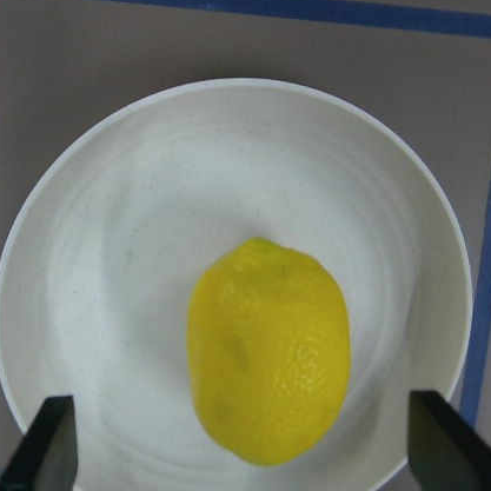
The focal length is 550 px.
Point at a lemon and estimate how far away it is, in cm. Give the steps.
Pixel: (267, 313)
Opposite edges: (269, 241), (269, 464)
Size in pixels = 464 − 241 = 223 px
Physical size ≈ 8.0 cm
Depth = focal length × physical size ÷ size in pixels = 550 × 8.0 ÷ 223 = 19.7 cm
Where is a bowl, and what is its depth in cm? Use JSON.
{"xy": [207, 166], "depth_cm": 23.5}
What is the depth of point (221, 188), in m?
0.238
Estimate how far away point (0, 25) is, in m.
0.224
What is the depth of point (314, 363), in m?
0.185
